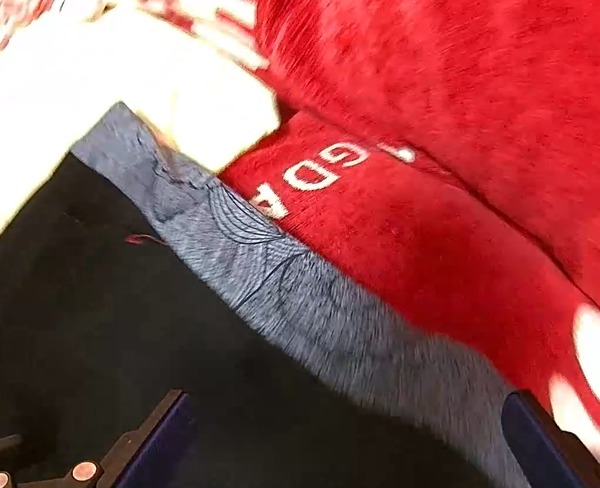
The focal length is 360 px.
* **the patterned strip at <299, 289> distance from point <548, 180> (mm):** 126
